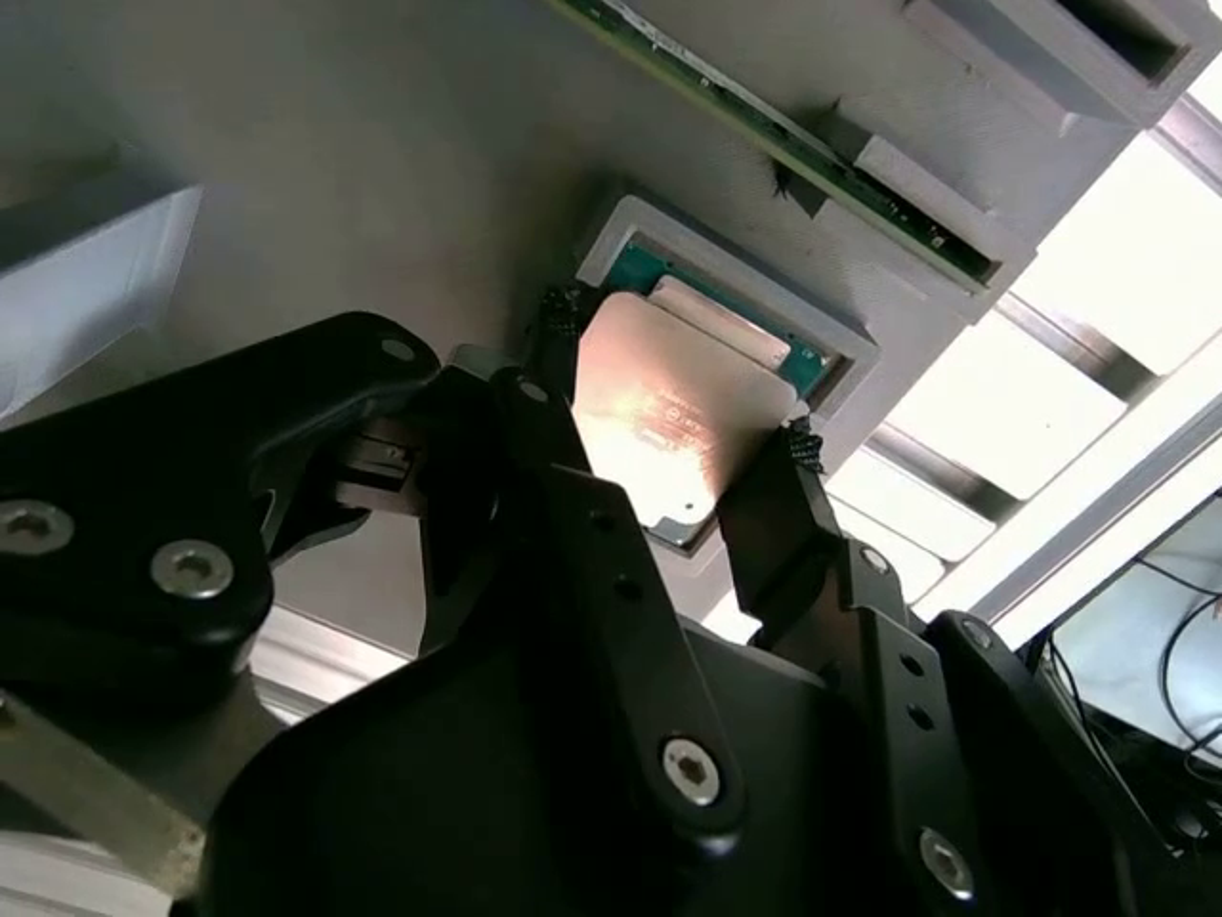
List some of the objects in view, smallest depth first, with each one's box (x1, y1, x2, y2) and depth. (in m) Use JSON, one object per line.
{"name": "green memory module", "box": [548, 0, 1001, 292], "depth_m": 0.124}
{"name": "green circuit board", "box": [605, 237, 829, 399], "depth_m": 0.135}

